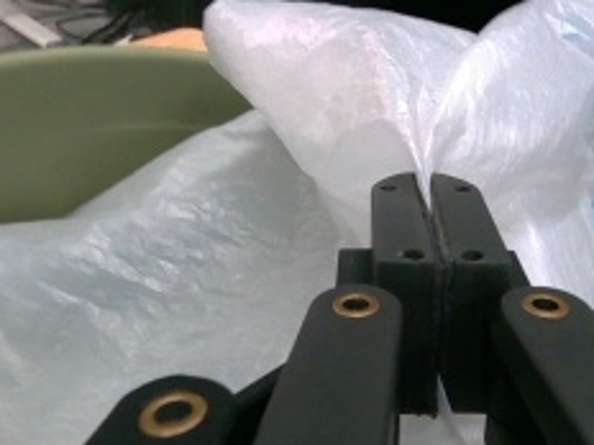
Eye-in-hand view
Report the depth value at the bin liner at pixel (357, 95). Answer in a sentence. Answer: The image puts the bin liner at pixel (357, 95) at a depth of 14.2 cm.
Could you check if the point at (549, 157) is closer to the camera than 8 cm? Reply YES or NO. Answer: NO
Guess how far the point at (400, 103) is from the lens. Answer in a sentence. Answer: From the viewpoint of this photo, the point at (400, 103) is 13.4 cm away.
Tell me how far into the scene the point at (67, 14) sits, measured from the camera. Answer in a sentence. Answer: The camera sees the point at (67, 14) at a depth of 196.3 cm.
